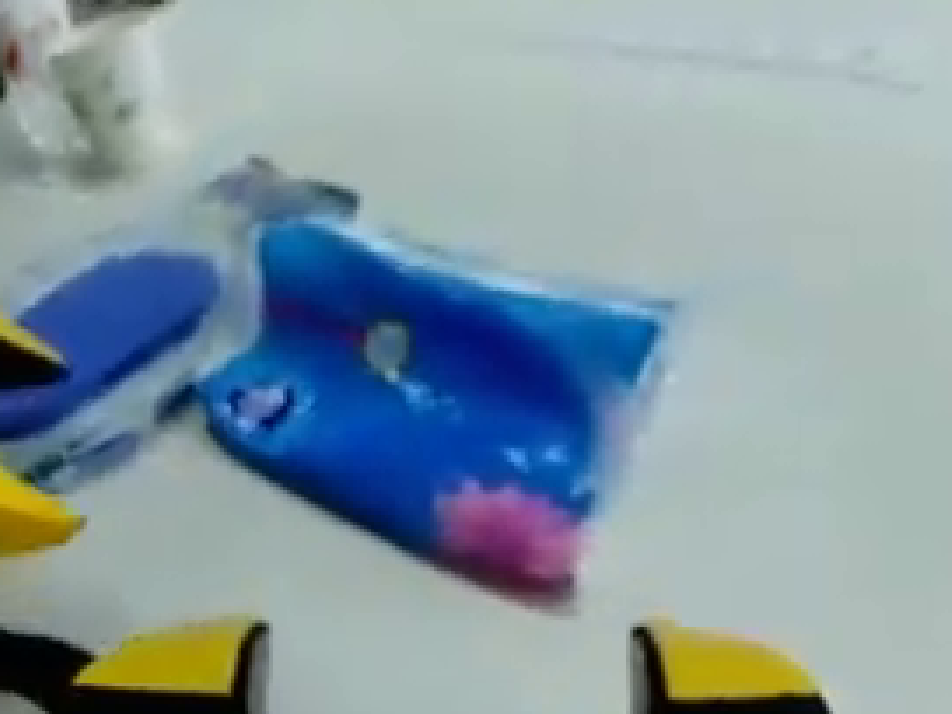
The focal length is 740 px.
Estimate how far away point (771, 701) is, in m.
0.071
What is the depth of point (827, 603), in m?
0.148
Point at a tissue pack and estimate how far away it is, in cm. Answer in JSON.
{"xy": [421, 397], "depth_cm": 20.8}
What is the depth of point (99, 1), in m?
4.011
